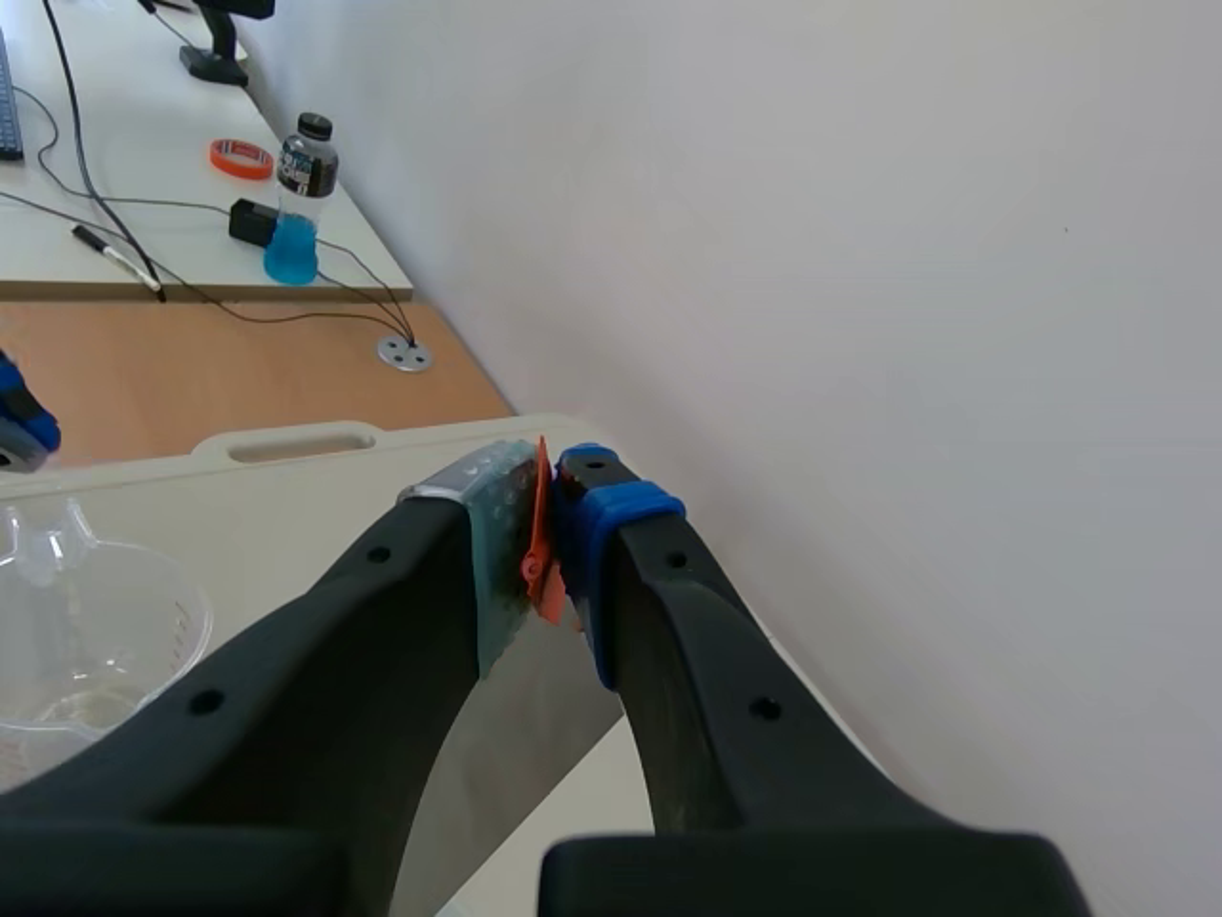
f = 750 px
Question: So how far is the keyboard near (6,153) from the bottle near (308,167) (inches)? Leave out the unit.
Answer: 15.9

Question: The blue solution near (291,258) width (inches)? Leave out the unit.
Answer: 2.5

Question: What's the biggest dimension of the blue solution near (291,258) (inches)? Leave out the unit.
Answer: 3.5

